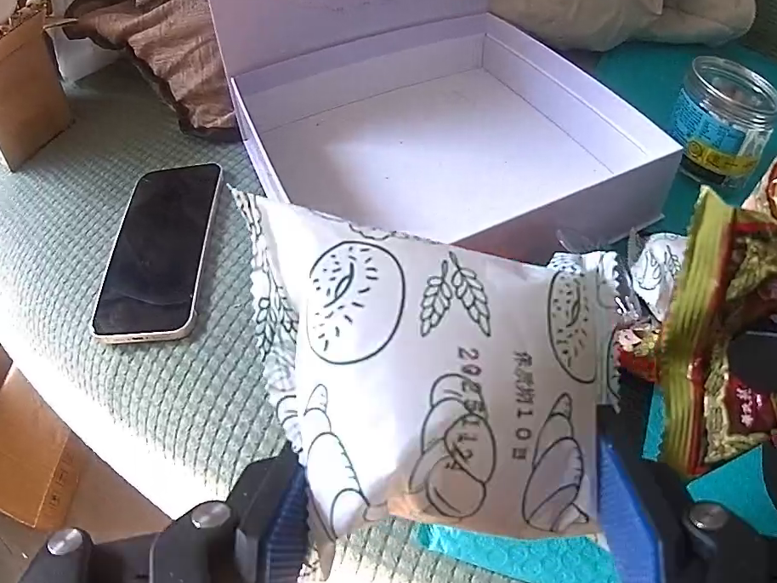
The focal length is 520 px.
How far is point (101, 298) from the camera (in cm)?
26.1
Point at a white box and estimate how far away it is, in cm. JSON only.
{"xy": [390, 105], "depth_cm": 39.9}
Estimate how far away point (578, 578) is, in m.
0.190
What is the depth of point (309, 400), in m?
0.091
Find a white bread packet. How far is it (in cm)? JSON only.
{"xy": [437, 381], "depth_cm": 8.9}
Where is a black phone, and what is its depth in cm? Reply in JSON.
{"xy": [154, 270], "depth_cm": 27.8}
